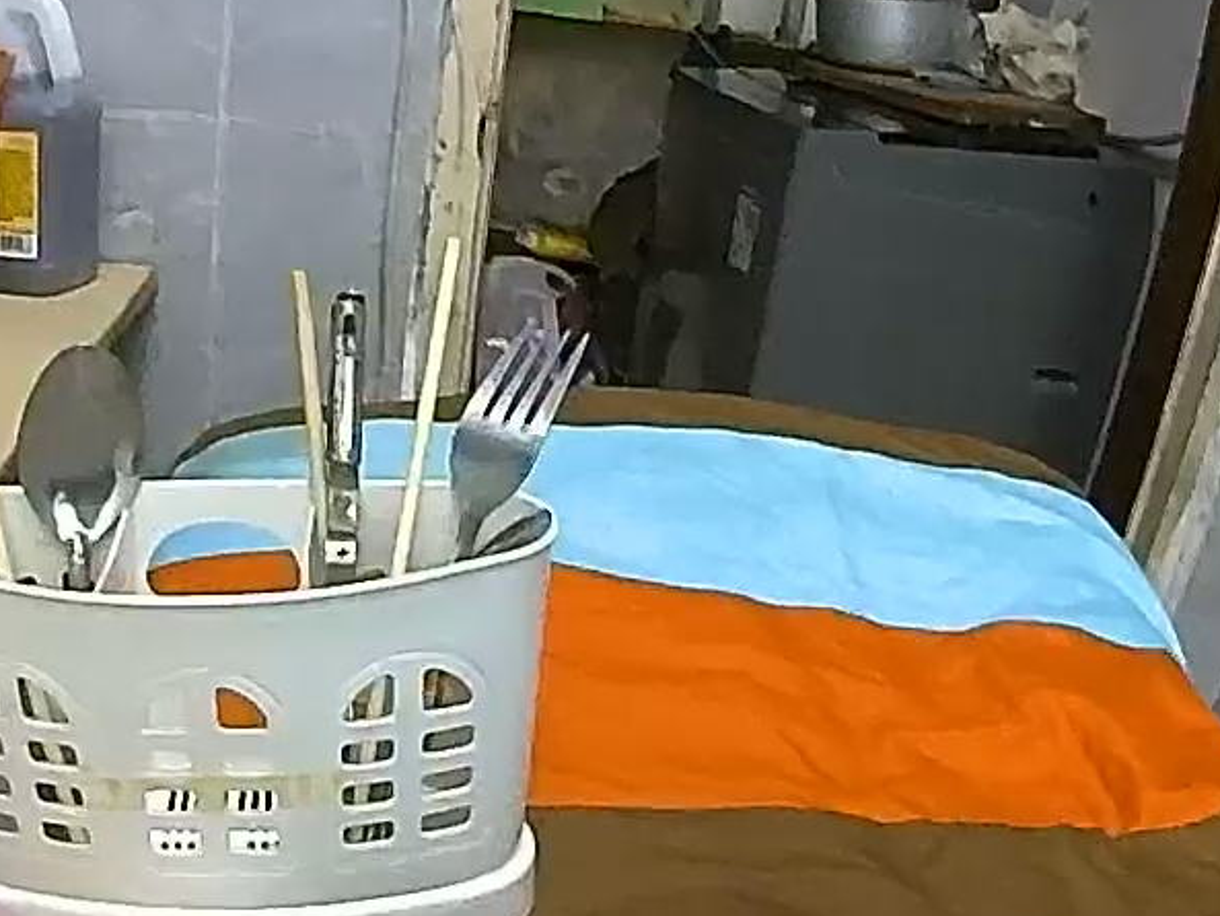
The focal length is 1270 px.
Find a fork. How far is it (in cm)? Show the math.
Location: (505, 425)
Edge pixels: (455, 520), (547, 339)
Span in pixels = √((547 − 455)² + (520 − 339)²) = 203 px
Real span ≈ 6.2 cm
Depth = focal length × real span ÷ span in pixels = 1270 × 6.2 ÷ 203 = 38.8 cm
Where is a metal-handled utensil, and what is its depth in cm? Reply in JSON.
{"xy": [344, 517], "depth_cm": 36.8}
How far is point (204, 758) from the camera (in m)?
0.326
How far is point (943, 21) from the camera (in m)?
1.511
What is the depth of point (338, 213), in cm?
94.0
